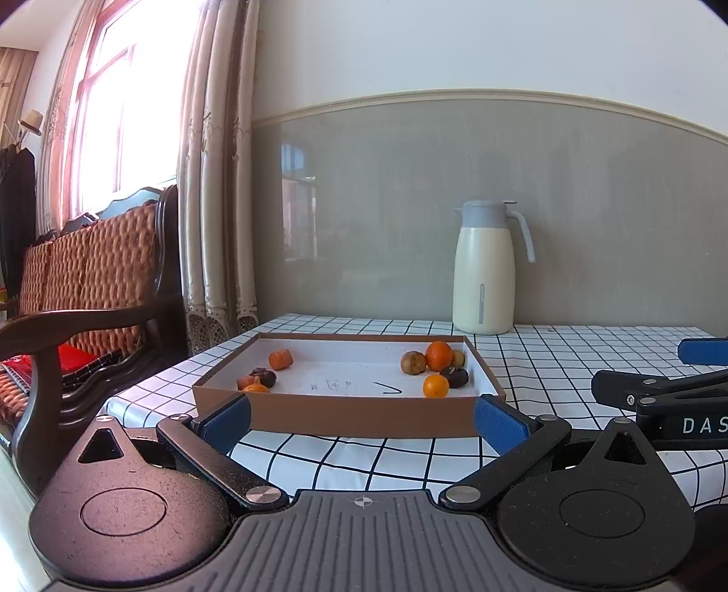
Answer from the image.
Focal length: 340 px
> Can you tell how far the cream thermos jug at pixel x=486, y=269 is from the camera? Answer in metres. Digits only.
0.652
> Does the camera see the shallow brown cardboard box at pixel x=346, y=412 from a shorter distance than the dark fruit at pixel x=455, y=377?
Yep.
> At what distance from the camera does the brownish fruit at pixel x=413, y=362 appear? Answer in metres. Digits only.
0.487
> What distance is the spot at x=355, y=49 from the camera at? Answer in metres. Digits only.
0.744
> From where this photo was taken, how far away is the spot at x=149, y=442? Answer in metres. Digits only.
0.082
